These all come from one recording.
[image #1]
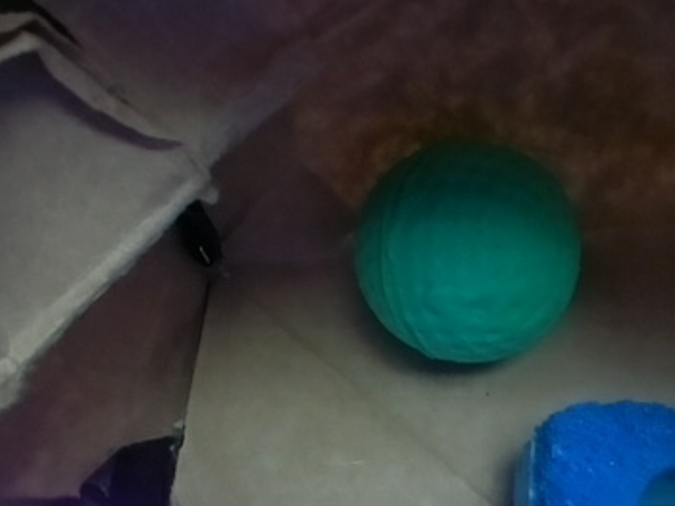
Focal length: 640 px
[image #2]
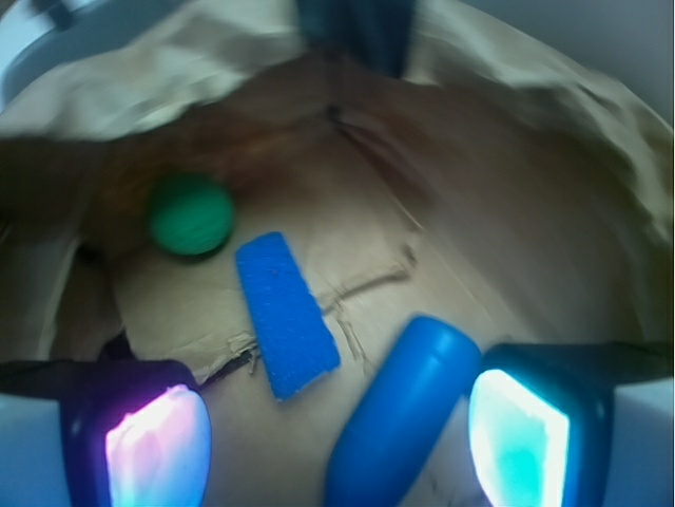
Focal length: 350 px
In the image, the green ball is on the left.
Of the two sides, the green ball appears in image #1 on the right.
